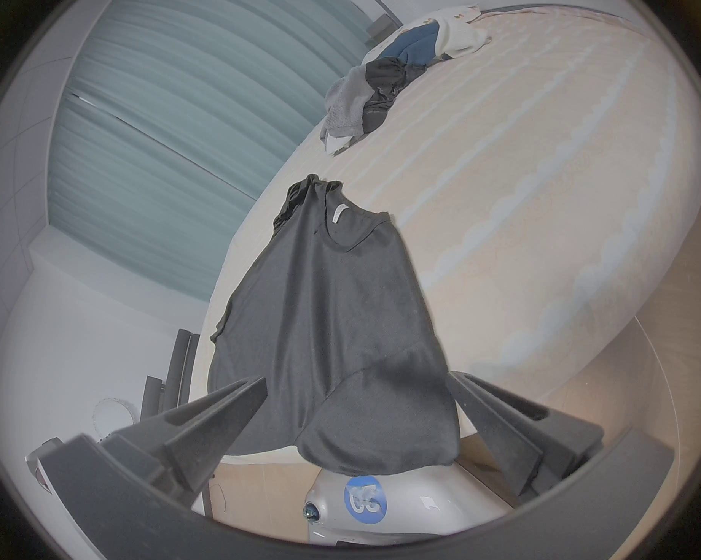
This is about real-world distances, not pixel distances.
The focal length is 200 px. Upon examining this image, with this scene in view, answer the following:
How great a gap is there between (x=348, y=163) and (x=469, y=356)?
0.387m

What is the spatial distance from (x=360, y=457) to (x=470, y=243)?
189 millimetres

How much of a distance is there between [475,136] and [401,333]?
0.719ft

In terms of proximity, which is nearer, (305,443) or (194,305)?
(305,443)

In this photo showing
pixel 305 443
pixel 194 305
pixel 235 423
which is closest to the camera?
pixel 235 423

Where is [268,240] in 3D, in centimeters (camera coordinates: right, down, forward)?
(-23.2, -11.3, 52.8)

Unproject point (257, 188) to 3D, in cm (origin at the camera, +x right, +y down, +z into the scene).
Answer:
(-79.5, -77.5, 149.1)

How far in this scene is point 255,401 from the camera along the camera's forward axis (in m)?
0.080

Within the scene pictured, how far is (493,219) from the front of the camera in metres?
0.123

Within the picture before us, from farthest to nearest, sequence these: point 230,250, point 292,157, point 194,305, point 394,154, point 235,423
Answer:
point 194,305, point 230,250, point 292,157, point 394,154, point 235,423

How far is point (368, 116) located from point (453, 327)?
0.425 metres

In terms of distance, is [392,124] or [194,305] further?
[194,305]

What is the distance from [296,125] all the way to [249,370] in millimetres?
1620

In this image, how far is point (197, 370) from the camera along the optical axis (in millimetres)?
692

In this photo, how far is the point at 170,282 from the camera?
189.7cm

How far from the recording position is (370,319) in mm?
171

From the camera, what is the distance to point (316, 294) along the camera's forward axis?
0.789 feet

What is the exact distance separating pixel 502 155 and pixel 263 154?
1.678 meters

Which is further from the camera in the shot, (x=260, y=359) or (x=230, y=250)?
(x=230, y=250)

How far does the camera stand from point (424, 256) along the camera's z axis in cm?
16.0

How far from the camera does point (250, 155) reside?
50.72 inches

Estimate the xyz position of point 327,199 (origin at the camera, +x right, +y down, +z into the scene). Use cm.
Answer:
(-4.0, -13.7, 32.1)

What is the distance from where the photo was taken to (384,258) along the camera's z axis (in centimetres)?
18.8
